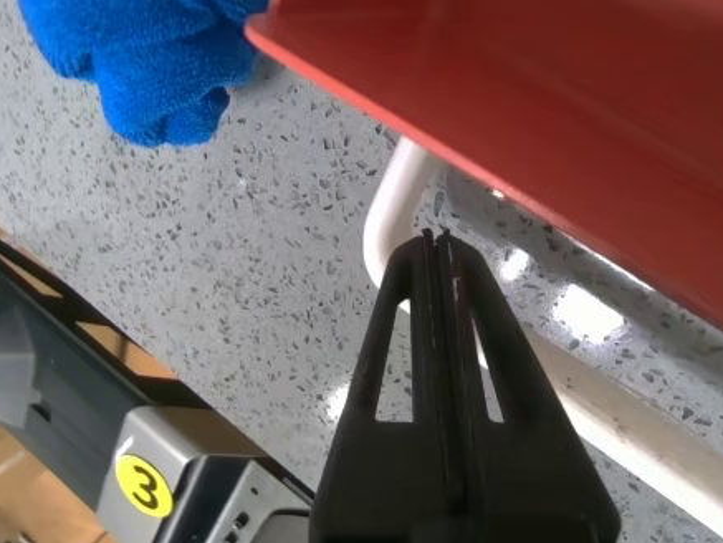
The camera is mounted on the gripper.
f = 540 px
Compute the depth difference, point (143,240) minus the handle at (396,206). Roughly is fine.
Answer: The gap is 110 millimetres.
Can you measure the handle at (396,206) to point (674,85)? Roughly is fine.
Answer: 67 millimetres or so.
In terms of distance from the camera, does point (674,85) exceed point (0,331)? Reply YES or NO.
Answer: NO
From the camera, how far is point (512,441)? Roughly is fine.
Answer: Roughly 76 millimetres from the viewpoint.
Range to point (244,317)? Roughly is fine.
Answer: 222 millimetres or so.
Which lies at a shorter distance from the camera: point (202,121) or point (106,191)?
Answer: That's point (202,121).
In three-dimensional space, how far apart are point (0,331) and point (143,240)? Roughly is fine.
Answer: Roughly 214 millimetres.
